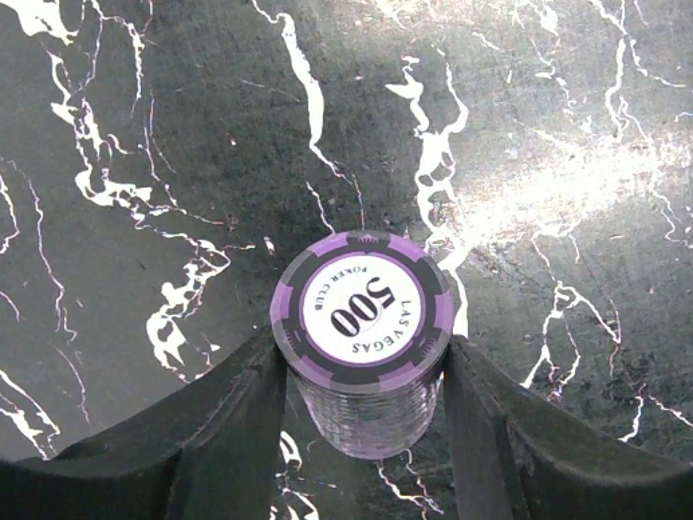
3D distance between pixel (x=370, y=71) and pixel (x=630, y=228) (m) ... 0.124
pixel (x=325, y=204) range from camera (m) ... 0.240
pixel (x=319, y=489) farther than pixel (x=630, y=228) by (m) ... 0.056
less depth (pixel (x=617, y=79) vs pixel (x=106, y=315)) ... pixel (x=617, y=79)
